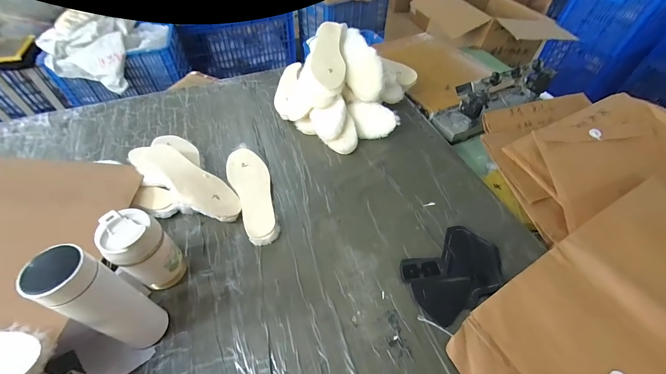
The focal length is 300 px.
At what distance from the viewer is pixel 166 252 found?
1.641 feet

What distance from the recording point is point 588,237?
51.9 centimetres

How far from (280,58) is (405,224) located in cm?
186.3

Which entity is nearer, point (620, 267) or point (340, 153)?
point (620, 267)

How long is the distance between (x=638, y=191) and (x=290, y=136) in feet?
2.458

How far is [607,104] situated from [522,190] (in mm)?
323

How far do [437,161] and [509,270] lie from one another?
0.286 meters

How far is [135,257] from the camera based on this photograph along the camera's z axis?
1.460 ft

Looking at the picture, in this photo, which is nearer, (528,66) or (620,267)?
(620,267)

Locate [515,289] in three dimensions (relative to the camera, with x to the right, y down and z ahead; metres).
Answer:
(0.303, 0.171, 0.492)

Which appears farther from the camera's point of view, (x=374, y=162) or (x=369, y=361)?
(x=374, y=162)

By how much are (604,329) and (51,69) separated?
200.0 cm

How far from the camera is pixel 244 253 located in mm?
588

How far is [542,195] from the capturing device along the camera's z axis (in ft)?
2.054

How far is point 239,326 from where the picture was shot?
503 mm

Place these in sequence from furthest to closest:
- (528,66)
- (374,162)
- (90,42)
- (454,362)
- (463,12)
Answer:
1. (90,42)
2. (463,12)
3. (528,66)
4. (374,162)
5. (454,362)

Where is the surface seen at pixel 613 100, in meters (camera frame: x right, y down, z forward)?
(0.667, -0.206, 0.705)

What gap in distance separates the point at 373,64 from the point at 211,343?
0.687 metres

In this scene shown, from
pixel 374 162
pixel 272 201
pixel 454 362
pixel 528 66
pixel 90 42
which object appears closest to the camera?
pixel 454 362

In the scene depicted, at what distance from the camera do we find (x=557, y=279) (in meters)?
0.498

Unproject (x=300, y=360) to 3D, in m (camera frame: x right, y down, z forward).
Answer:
(-0.052, 0.276, 0.469)

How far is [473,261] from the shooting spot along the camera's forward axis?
55.6 centimetres

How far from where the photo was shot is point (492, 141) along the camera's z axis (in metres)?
0.695
